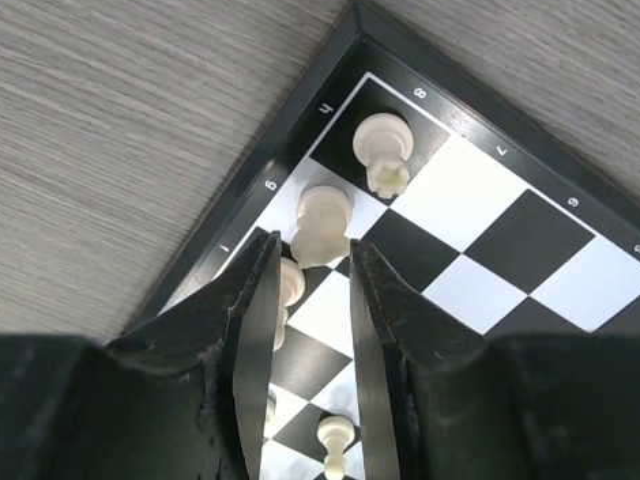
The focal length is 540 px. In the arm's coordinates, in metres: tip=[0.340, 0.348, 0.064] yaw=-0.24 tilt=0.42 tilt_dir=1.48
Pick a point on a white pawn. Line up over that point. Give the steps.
White pawn: pixel (337, 431)
Going straight down, the gripper lands at: (314, 236)
Gap right in the picture ≈ 0.008 m
Gap up in the picture ≈ -0.109 m
Picture right, in the arm's axes = (cos(yaw), sin(yaw)) = (cos(-0.24), sin(-0.24)) = (0.971, -0.238)
Picture up, in the arm's axes = (-sin(yaw), cos(yaw)) = (0.238, 0.971)
Move = gap right × picture right + gap up × picture up = 0.008 × (0.971, -0.238) + (-0.109) × (0.238, 0.971) = (-0.018, -0.108) m
New position = tip + move = (0.340, 0.348) + (-0.018, -0.108) = (0.322, 0.240) m
Distance to move = √((-0.018)² + (-0.108)²) = 0.109 m
Already lined up (within 0.02 m)? 0.109 ≥ 0.02, so no
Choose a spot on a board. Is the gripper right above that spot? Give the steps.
Board: pixel (505, 230)
Going straight down, the gripper lands at: (314, 236)
Gap right in the picture ≈ 0.062 m
Gap up in the picture ≈ -0.009 m
Picture right, in the arm's axes = (cos(yaw), sin(yaw)) = (cos(-0.24), sin(-0.24)) = (0.971, -0.238)
Picture up, in the arm's axes = (-sin(yaw), cos(yaw)) = (0.238, 0.971)
Move = gap right × picture right + gap up × picture up = 0.062 × (0.971, -0.238) + (-0.009) × (0.238, 0.971) = (0.058, -0.023) m
New position = tip + move = (0.340, 0.348) + (0.058, -0.023) = (0.398, 0.325) m
Distance to move = √(0.058² + (-0.023)²) = 0.062 m
Lined up (within 0.02 m)? 0.062 ≥ 0.02, so no
